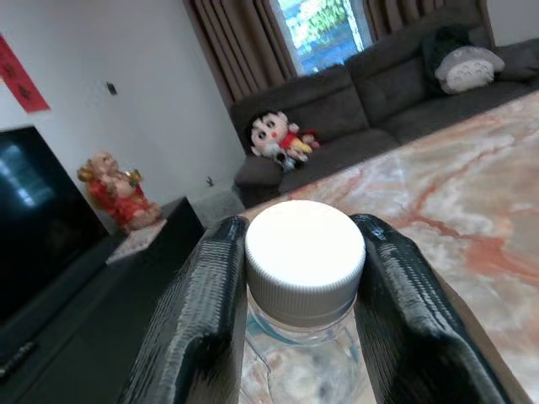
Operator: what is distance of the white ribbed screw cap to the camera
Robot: 8.1 cm
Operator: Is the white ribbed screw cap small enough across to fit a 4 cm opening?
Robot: yes
